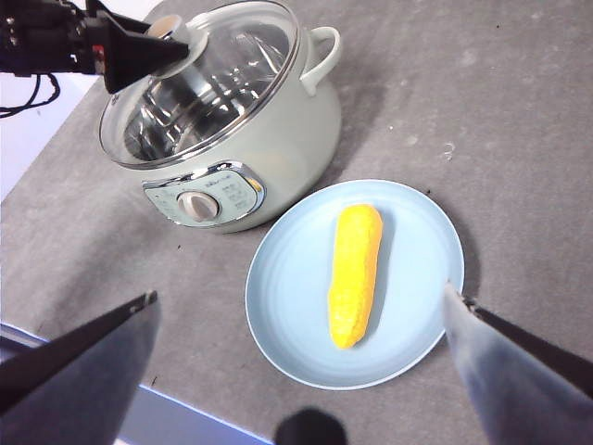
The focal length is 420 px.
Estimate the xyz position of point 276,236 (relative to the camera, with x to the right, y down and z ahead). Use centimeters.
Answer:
(-2.8, 1.6, 42.8)

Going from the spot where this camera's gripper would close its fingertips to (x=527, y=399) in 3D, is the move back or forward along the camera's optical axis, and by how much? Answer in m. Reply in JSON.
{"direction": "back", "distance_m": 0.041}

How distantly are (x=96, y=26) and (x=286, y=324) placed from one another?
0.30 m

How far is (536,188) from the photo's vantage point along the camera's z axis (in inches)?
14.28

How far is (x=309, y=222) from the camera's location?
16.96 inches

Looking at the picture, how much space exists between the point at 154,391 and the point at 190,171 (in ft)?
0.71

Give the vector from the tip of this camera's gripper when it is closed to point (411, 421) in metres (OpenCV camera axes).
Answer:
(0.078, 0.119, 0.170)

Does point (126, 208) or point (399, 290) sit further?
point (126, 208)

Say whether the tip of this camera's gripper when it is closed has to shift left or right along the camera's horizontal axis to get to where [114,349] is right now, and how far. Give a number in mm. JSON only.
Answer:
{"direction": "left", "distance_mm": 46}

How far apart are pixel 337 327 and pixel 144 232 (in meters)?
0.33

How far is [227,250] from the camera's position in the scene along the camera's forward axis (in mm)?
472

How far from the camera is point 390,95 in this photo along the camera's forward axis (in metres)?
0.50

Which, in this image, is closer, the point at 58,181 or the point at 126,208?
the point at 126,208

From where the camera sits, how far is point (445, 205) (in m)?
0.39

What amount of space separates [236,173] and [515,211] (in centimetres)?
24.5

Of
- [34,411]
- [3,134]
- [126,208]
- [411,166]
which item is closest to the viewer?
[34,411]

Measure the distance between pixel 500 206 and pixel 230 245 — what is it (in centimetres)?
28.1

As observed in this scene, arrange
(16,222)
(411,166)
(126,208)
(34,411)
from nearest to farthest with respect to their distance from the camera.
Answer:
1. (34,411)
2. (411,166)
3. (126,208)
4. (16,222)

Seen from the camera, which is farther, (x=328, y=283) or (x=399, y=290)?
(x=328, y=283)

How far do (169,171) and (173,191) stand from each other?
0.86 inches

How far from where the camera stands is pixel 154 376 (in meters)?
0.42

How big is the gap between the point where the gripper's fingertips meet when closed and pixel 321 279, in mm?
263

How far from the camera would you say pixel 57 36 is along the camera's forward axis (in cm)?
34.7

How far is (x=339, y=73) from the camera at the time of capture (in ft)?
1.86

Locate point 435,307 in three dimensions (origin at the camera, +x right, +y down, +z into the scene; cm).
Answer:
(10.6, 6.9, 33.6)

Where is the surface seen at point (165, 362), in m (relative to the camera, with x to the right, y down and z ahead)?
(-0.139, 0.142, 0.422)

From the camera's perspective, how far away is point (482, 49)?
480 mm
